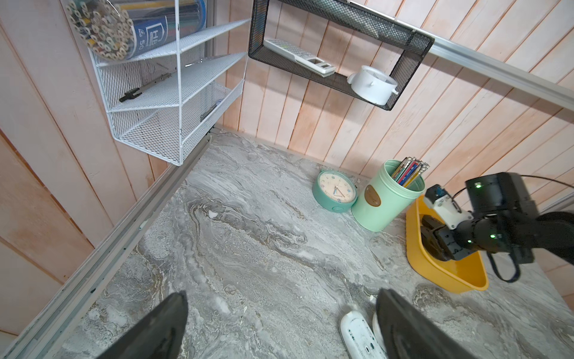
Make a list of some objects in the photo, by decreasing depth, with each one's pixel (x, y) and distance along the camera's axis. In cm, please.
green round clock: [332, 189]; 55.1 cm
yellow plastic bin: [469, 273]; 48.7 cm
green metal bucket: [383, 199]; 47.0 cm
white remote control: [284, 48]; 44.9 cm
white ceramic pot: [371, 84]; 39.9 cm
black mesh shelf: [415, 45]; 36.5 cm
white remote control: [360, 342]; 33.9 cm
clear plastic pencil container: [119, 30]; 22.3 cm

